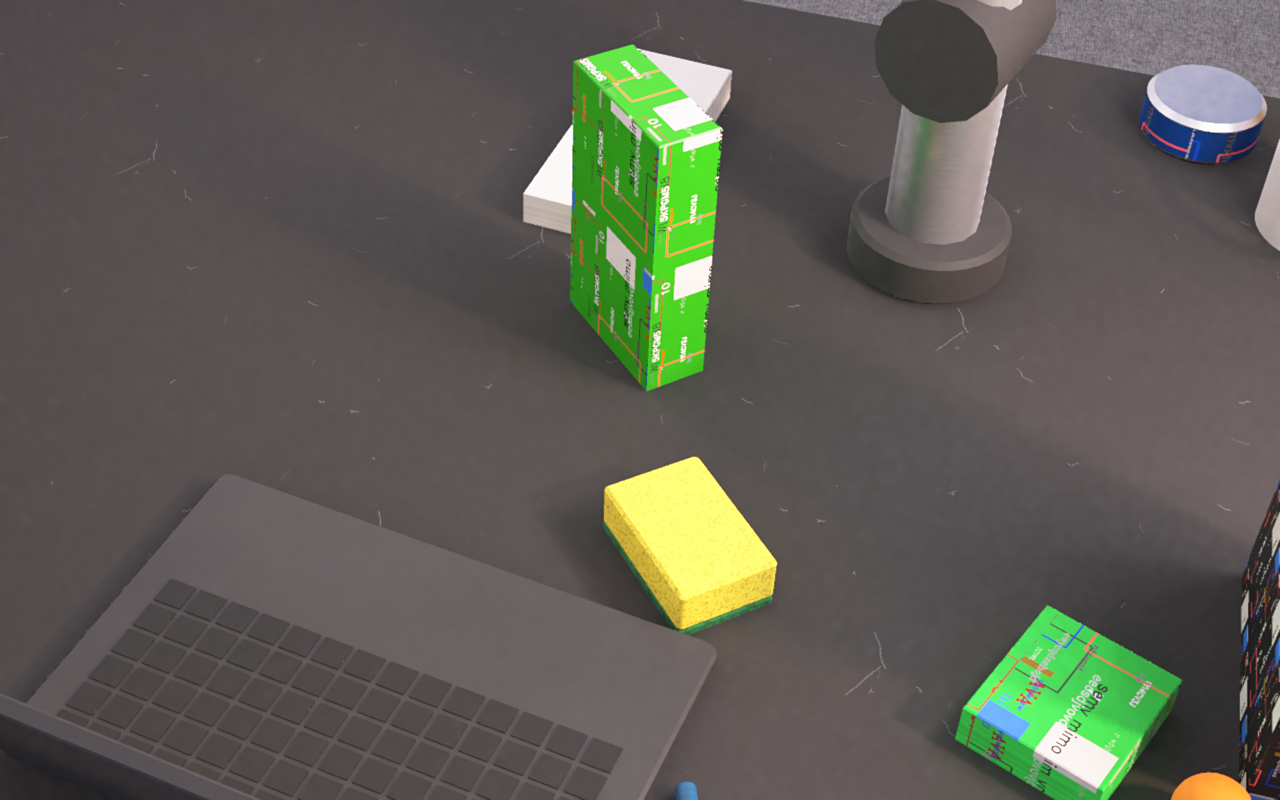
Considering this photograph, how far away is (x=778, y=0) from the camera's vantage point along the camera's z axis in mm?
3202

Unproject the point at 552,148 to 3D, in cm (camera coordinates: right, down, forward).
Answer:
(-6.2, -17.9, 129.0)

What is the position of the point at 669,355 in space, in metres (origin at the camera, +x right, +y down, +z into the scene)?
(0.018, -0.027, 1.096)

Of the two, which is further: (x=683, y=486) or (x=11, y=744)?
(x=683, y=486)

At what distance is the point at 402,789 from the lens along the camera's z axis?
87.5cm

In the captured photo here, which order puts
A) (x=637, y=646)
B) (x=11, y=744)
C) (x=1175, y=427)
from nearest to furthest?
(x=11, y=744)
(x=637, y=646)
(x=1175, y=427)

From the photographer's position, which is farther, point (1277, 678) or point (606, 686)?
point (606, 686)

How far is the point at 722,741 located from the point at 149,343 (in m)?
0.45

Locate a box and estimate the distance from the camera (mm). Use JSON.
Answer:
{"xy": [642, 213], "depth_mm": 1029}

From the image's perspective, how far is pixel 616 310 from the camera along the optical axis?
110.6 cm

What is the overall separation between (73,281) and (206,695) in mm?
367

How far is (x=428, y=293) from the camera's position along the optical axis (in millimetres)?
1168

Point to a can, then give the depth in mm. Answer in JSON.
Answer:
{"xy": [1202, 114], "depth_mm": 1289}

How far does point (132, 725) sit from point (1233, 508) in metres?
0.62

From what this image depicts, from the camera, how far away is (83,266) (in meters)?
1.18

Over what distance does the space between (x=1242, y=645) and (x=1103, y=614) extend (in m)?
0.07

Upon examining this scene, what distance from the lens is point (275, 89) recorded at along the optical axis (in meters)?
1.33

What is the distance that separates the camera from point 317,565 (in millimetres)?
979

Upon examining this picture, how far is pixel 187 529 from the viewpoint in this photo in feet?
3.26
